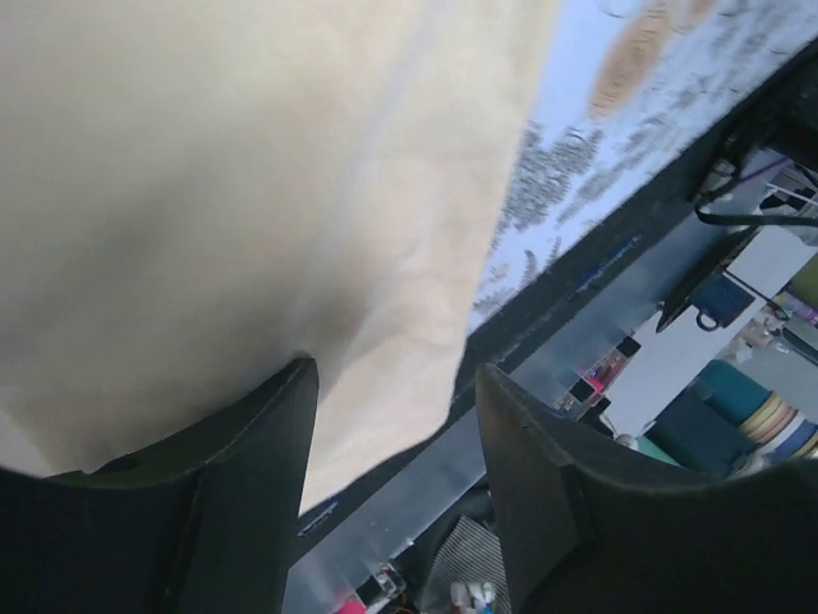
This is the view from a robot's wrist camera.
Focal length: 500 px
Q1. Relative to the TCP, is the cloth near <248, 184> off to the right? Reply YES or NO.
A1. NO

